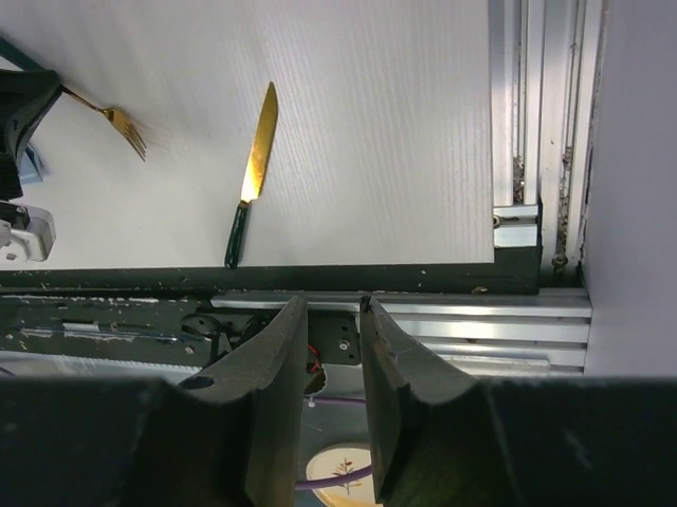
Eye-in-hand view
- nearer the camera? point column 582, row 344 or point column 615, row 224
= point column 615, row 224
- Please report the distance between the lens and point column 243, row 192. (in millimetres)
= 385
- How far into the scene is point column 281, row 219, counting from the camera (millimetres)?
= 391
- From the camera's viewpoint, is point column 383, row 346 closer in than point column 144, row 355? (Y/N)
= Y
